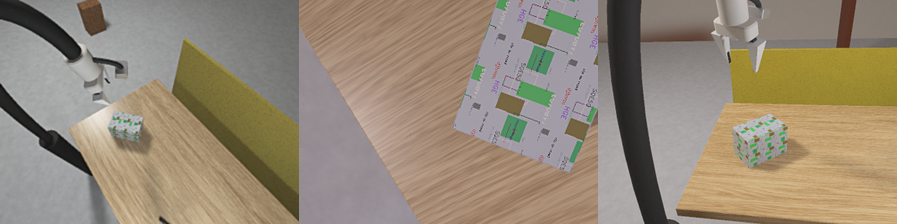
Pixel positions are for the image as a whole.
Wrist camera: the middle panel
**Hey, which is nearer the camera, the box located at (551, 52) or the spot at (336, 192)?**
box located at (551, 52)

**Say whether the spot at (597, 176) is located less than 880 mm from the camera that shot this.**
Yep.

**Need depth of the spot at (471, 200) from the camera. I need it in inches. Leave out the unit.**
16.7

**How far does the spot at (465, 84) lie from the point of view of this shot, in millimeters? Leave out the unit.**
404

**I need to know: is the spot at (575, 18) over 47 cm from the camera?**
Nope.

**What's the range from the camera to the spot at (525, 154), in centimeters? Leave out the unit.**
30.6

